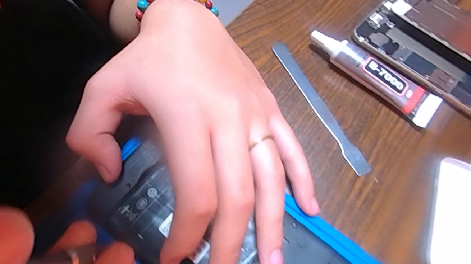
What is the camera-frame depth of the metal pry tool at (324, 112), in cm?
21.0
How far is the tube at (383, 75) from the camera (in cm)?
21.5
